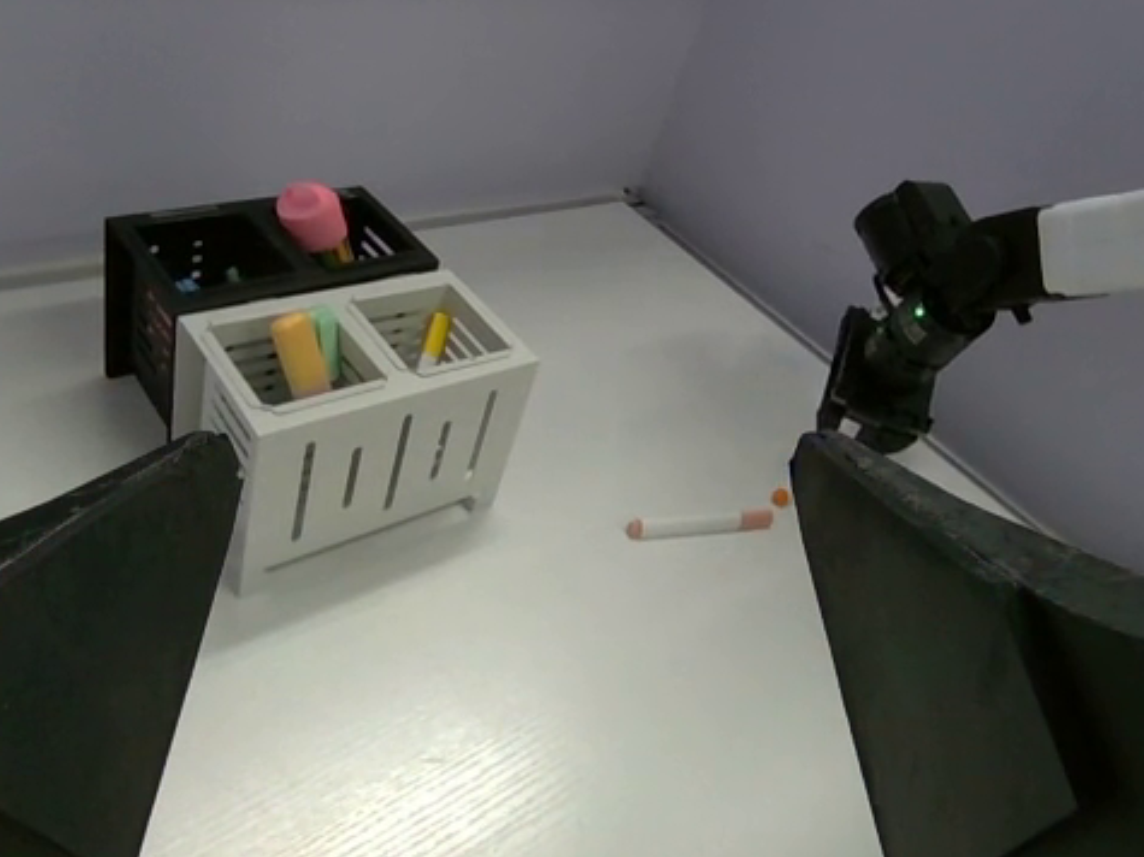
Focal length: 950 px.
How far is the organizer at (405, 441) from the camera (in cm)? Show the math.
True span ~ 15.0 cm
Edge pixels: (319, 294), (399, 521)
Span in the image = sqrt((399 - 319)**2 + (521 - 294)**2) = 241 px
Distance from the camera = focal length * true span / span in the image = 950 * 15.0 / 241 = 59.1 cm
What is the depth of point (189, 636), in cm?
13.1
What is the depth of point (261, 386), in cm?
57.7
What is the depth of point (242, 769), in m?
0.467
